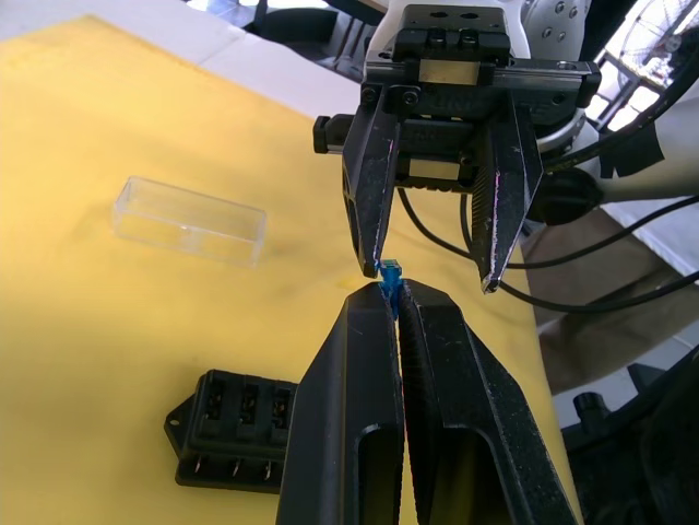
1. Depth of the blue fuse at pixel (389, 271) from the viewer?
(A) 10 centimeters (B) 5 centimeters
A
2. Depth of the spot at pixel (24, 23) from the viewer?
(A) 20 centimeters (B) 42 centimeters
B
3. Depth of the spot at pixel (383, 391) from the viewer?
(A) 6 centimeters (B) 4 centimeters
A
